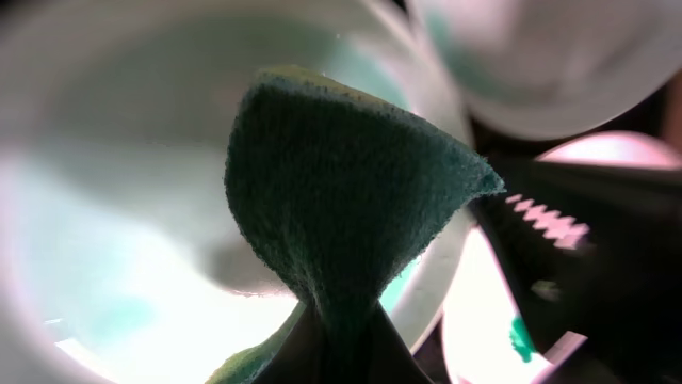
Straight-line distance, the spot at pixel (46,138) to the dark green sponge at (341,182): 9.1 centimeters.
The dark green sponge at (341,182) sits 7.8 centimeters from the camera.
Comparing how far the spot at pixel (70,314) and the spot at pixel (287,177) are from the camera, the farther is the spot at pixel (70,314).
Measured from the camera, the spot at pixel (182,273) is 12.9 centimeters away.
